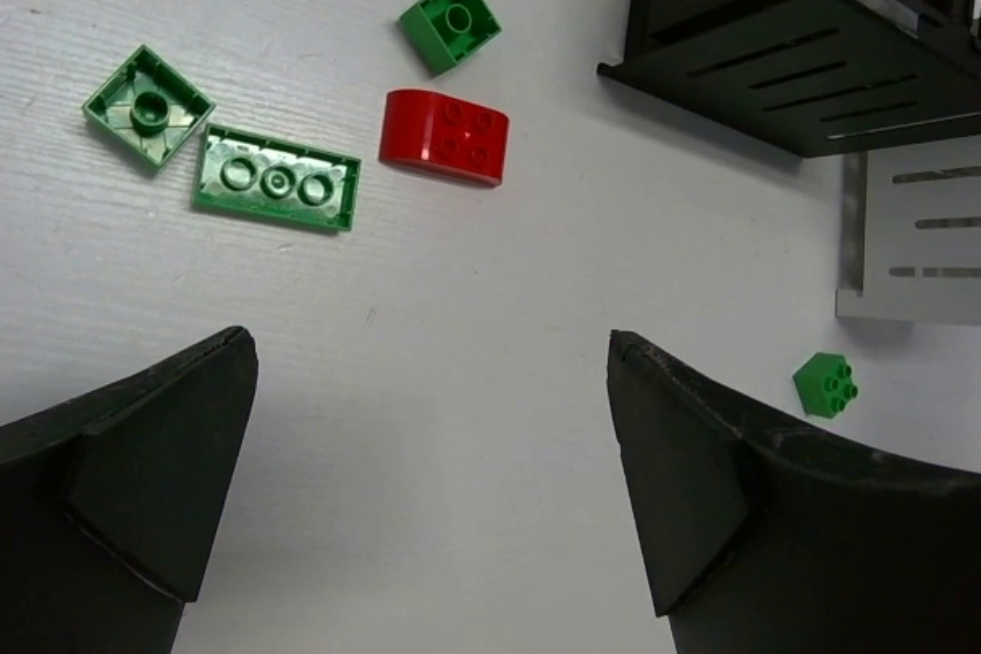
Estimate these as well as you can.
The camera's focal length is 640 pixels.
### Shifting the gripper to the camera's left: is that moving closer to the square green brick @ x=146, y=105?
Yes

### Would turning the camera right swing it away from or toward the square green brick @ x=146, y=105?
Away from

